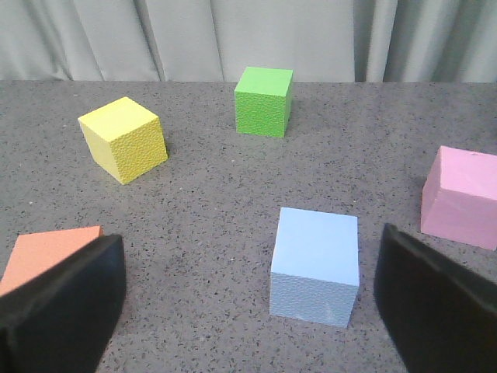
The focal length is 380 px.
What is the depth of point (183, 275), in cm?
33.0
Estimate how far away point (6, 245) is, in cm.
35.8
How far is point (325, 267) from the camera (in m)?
0.264
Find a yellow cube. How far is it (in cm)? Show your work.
Location: (124, 138)
Edges: (110, 103), (142, 174)
Size in pixels = √((142 - 110)² + (174 - 103)²) = 78 px
Physical size ≈ 8.6 cm
Depth = focal length · physical size / size in pixels = 380 · 8.6 / 78 = 41.9 cm
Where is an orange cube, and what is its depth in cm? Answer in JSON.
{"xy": [47, 252], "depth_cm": 27.5}
